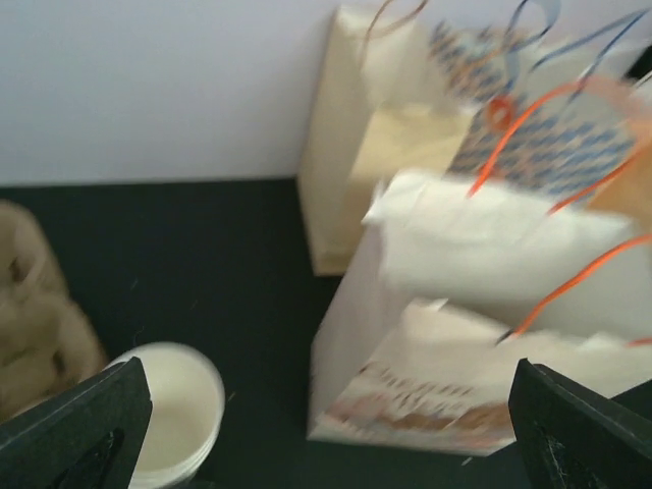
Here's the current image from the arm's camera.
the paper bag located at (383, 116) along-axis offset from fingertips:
12.5 in
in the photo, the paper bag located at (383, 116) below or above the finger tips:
above
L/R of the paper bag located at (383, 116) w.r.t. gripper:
right
